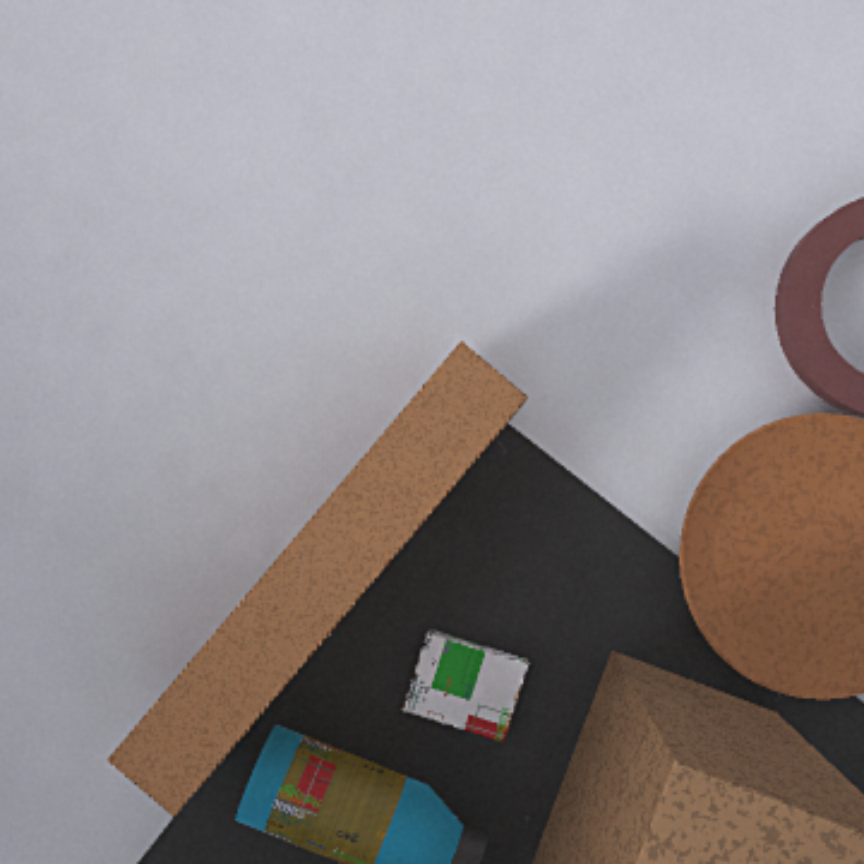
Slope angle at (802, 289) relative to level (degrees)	0
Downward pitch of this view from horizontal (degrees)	87
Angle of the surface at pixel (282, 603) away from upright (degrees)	90
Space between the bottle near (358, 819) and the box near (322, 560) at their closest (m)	0.009
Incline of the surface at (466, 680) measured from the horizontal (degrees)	0
